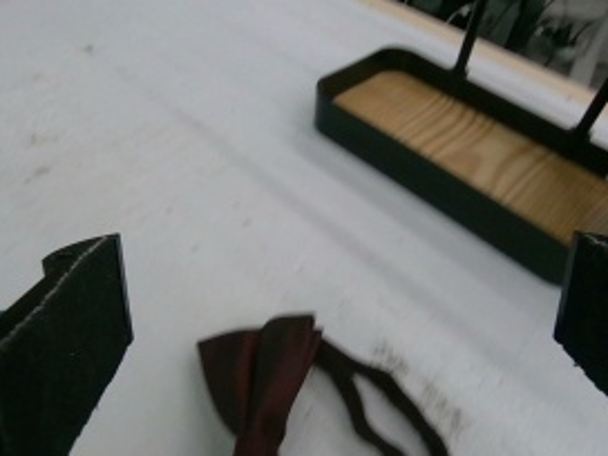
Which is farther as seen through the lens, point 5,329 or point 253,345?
point 253,345

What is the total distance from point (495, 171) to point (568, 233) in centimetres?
5.8

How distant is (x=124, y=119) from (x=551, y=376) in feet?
0.95

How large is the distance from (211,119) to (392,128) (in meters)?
0.12

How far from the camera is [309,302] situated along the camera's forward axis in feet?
0.78

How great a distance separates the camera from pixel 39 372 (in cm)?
6.4

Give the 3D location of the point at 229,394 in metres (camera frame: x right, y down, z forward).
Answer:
(-0.029, 0.065, 0.186)

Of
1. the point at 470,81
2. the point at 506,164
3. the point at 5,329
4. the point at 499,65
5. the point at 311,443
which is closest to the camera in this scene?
the point at 5,329

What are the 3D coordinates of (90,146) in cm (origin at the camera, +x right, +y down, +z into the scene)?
(-13.4, -5.1, 30.1)

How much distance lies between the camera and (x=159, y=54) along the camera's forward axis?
15.01 inches

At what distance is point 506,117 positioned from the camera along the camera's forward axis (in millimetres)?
333

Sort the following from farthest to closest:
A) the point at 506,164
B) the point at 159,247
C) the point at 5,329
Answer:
the point at 506,164
the point at 159,247
the point at 5,329

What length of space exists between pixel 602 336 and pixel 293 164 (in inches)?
9.38

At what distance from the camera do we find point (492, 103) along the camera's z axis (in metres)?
0.34

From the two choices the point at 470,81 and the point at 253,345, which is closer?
the point at 253,345

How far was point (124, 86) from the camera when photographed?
0.35 metres

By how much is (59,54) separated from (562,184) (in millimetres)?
370

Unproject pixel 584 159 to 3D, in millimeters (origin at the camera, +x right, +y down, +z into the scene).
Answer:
(176, -43, 310)

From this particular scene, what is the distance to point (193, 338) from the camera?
8.63 inches

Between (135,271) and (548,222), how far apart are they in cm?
22.9

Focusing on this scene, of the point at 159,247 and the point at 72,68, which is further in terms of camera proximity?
the point at 72,68

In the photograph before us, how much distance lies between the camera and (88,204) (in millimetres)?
268

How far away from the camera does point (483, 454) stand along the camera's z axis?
0.646 feet
